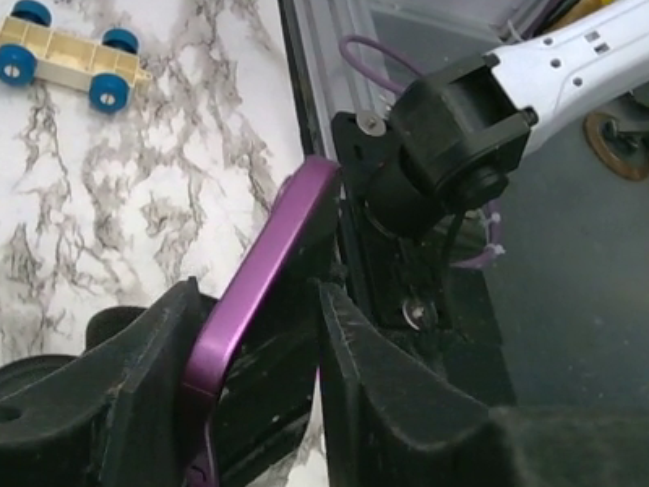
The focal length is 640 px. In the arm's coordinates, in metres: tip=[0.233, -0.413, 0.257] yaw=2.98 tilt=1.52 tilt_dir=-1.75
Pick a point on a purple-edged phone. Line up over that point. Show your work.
Purple-edged phone: at (310, 189)
Where the gripper would land: (257, 300)
Gap right in the picture ≈ 0.006 m
Gap up in the picture ≈ 0.022 m
Picture right, in the arm's axes = (cos(yaw), sin(yaw)) = (cos(2.98), sin(2.98)) = (-0.987, 0.161)
Picture up, in the arm's axes = (-sin(yaw), cos(yaw)) = (-0.161, -0.987)
Move = gap right · picture right + gap up · picture up = 0.006 · (-0.987, 0.161) + 0.022 · (-0.161, -0.987) = (-0.009, -0.021) m
New position = tip + move = (0.233, -0.413) + (-0.009, -0.021) = (0.224, -0.434) m
Distance to move = √((-0.009)² + (-0.021)²) = 0.023 m
Lined up before moving (within 0.02 m)? 0.023 ≥ 0.02, so no
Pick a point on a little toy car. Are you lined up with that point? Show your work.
Little toy car: at (103, 70)
Where the gripper would land: (257, 300)
Gap right in the picture ≈ -0.050 m
Gap up in the picture ≈ 0.279 m
Picture right, in the arm's axes = (cos(yaw), sin(yaw)) = (cos(2.98), sin(2.98)) = (-0.987, 0.161)
Picture up, in the arm's axes = (-sin(yaw), cos(yaw)) = (-0.161, -0.987)
Move = gap right · picture right + gap up · picture up = -0.050 · (-0.987, 0.161) + 0.279 · (-0.161, -0.987) = (0.004, -0.283) m
New position = tip + move = (0.233, -0.413) + (0.004, -0.283) = (0.237, -0.696) m
Distance to move = √(0.004² + (-0.283)²) = 0.283 m
Lined up (within 0.02 m)? 0.283 ≥ 0.02, so no
